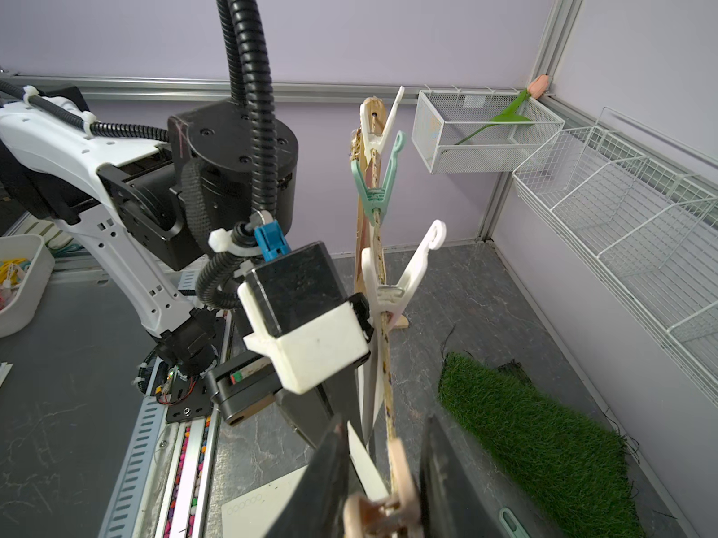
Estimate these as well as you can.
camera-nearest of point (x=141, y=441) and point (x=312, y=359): point (x=312, y=359)
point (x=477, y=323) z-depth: 68.9 cm
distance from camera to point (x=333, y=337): 10.4 cm
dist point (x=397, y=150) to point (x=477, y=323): 56.3 cm
